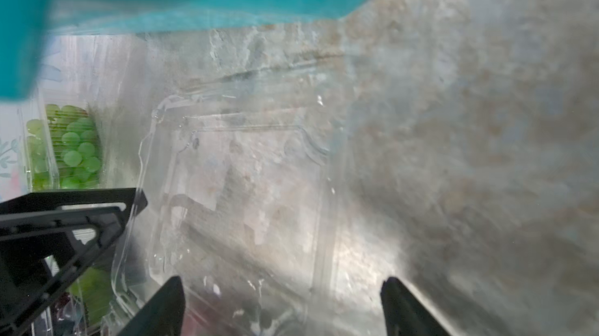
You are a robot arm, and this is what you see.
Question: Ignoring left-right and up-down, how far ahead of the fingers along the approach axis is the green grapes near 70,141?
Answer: 25.6 cm.

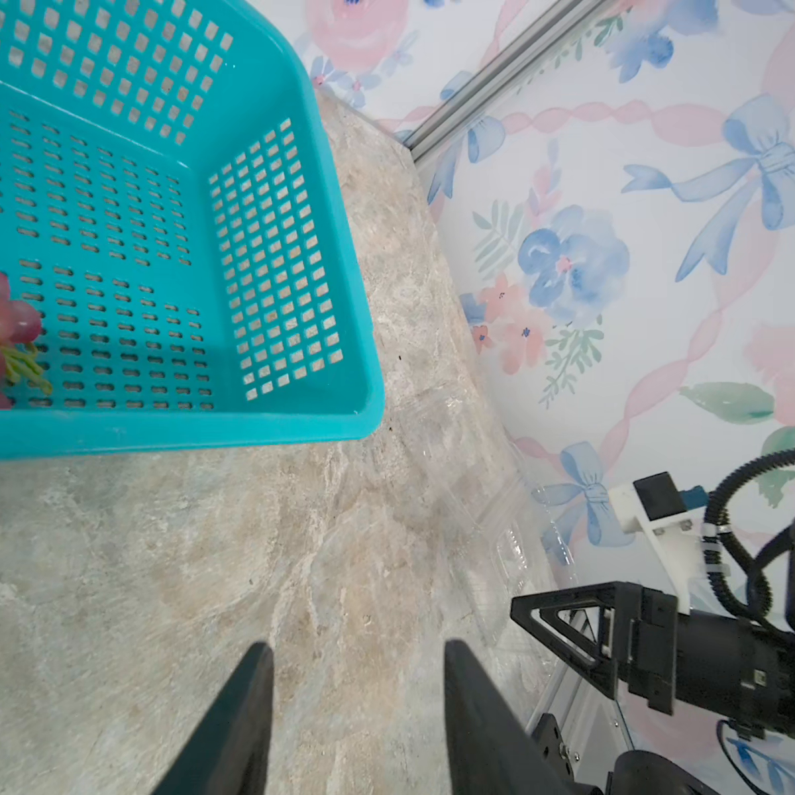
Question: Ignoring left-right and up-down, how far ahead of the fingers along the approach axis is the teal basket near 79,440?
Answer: 5.3 cm.

